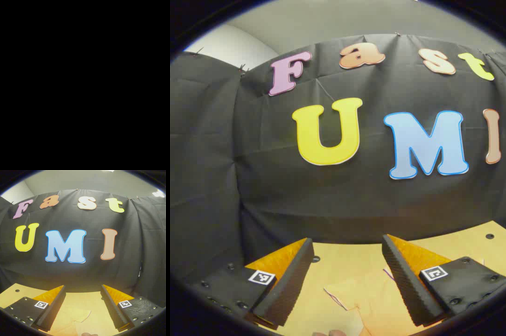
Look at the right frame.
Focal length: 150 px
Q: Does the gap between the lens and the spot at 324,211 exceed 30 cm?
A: Yes.
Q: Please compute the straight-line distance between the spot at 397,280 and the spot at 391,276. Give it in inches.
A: They're about 21.0 in apart.
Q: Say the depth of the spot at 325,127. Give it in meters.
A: Its depth is about 0.749 m.
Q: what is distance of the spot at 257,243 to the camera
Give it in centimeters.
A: It's about 82.9 cm away.
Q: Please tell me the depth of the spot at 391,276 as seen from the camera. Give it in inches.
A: 16.1 in, roughly.
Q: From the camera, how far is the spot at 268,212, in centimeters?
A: It's 81.9 cm away.
